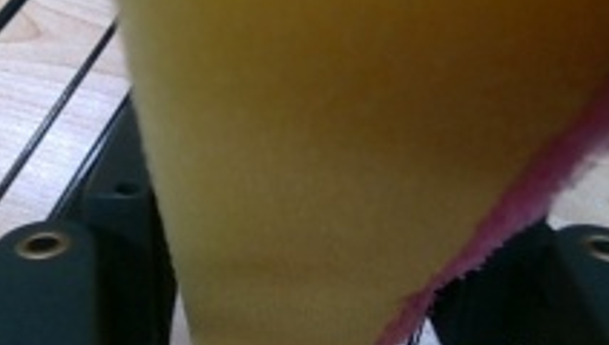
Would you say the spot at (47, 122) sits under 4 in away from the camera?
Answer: no
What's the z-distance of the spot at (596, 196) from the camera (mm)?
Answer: 176
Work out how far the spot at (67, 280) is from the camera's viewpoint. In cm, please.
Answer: 6.1
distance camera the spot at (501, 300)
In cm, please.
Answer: 8.0
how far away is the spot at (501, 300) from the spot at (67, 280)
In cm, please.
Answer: 5.1
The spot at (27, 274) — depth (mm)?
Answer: 61
